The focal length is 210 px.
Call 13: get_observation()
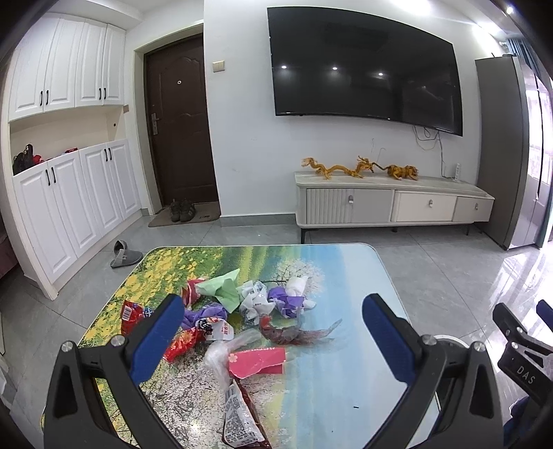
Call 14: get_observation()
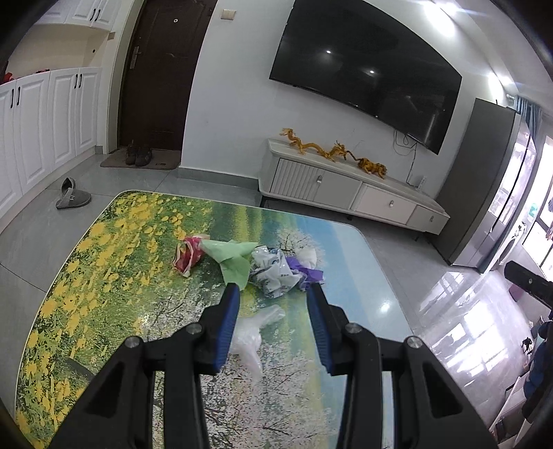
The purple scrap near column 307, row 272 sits 1.0 ft from the camera.
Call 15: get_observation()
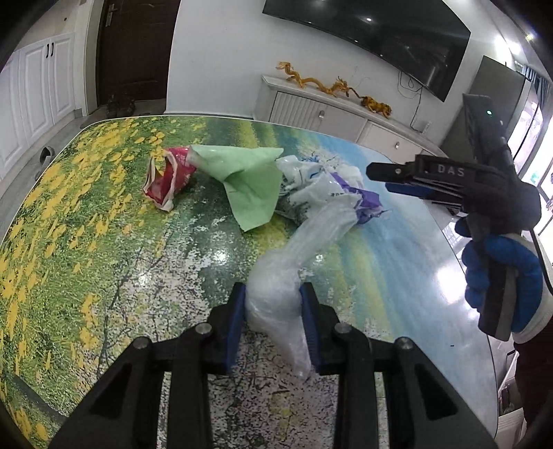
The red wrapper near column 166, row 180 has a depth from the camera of 0.5 ft.
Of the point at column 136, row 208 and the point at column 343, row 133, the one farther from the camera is the point at column 343, row 133.
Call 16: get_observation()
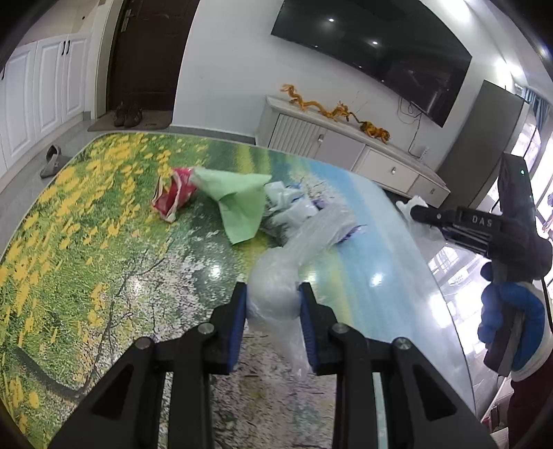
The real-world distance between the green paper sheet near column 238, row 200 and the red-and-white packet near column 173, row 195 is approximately 0.2 ft.
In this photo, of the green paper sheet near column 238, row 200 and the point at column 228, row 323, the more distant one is the green paper sheet near column 238, row 200.
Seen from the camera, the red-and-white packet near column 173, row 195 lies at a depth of 0.6 ft.
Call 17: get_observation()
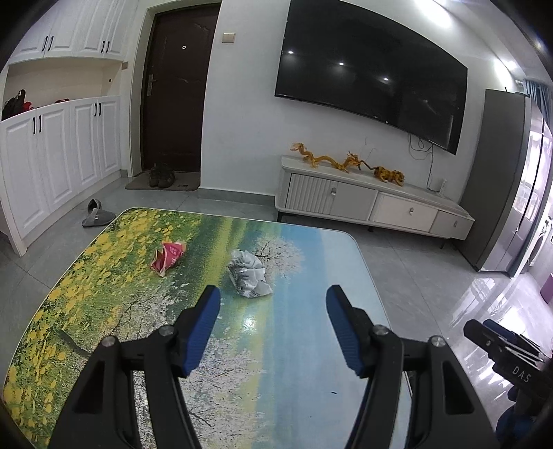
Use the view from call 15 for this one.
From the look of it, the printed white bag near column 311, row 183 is 0.5 ft from the camera.
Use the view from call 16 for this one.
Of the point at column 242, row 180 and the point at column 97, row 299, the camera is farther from the point at column 242, row 180.
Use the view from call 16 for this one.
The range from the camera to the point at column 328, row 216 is 0.4 ft.
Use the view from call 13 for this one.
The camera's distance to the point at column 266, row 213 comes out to 5.4 ft.
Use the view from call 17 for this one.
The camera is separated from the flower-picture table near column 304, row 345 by 0.8 ft.
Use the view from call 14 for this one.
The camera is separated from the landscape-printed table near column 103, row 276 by 0.7 ft.
